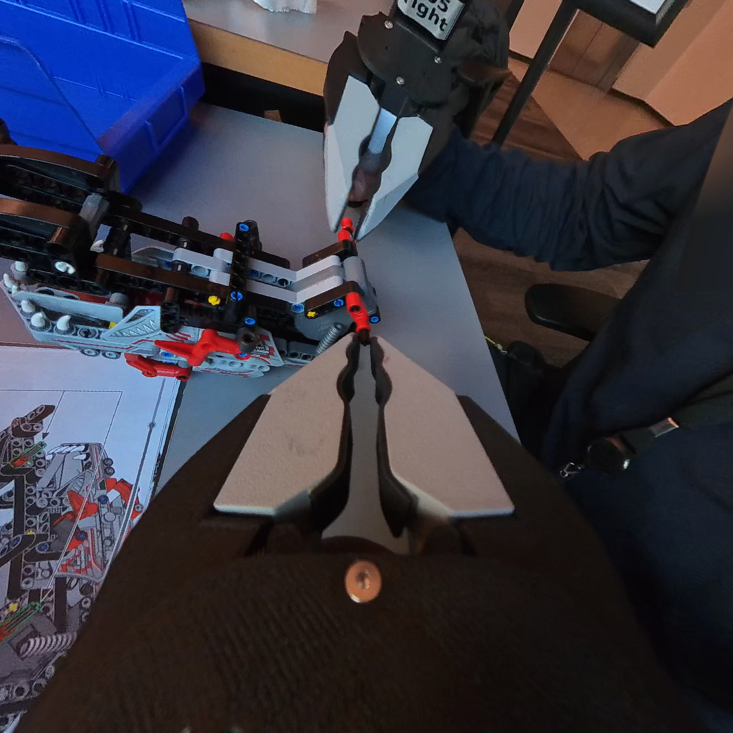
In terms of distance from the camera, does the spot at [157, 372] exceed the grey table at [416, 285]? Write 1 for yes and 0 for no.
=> 0
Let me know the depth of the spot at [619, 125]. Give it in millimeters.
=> 3698 mm
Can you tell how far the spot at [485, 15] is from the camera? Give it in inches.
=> 32 in
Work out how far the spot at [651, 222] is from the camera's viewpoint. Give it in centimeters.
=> 30 cm
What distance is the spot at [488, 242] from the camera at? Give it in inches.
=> 15 in
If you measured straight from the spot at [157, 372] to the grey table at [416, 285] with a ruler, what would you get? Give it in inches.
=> 9 in
